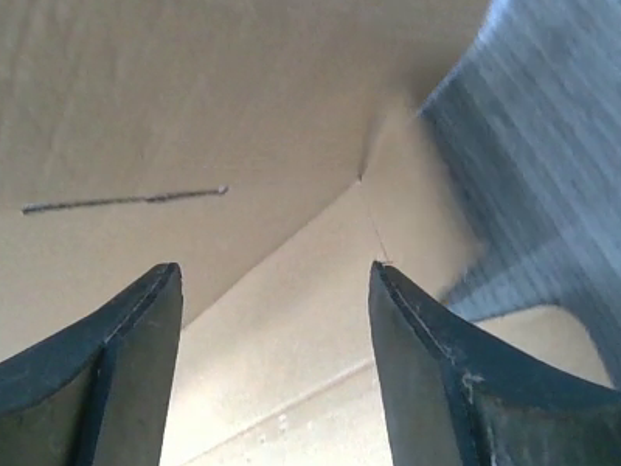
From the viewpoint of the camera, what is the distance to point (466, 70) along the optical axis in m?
0.186

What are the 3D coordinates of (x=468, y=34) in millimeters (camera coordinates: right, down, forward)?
(46, -58, 178)

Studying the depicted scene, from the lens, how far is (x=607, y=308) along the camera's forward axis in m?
0.153

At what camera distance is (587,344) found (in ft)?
0.513

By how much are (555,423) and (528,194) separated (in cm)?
13.0

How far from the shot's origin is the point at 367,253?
217 mm

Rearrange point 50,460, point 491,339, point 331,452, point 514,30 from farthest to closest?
point 331,452, point 514,30, point 491,339, point 50,460

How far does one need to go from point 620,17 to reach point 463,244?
0.240 ft

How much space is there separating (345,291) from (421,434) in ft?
0.429

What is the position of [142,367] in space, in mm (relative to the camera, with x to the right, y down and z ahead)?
(-29, 23, 106)

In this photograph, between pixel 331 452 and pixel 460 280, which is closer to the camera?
pixel 460 280

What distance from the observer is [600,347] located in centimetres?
15.4

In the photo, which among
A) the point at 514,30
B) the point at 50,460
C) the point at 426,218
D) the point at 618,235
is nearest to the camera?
the point at 50,460

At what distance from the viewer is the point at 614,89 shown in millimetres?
152

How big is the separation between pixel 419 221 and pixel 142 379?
0.117 meters

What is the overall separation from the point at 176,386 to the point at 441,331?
25.3 centimetres

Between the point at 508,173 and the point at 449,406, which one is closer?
the point at 449,406

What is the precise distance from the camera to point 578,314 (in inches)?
6.23

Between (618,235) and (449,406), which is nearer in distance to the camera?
(449,406)

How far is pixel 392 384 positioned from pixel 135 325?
4.9 cm

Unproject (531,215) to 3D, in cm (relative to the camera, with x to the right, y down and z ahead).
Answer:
(6.0, -0.5, 16.9)

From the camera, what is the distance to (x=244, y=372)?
0.275m

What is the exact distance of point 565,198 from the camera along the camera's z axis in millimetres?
161
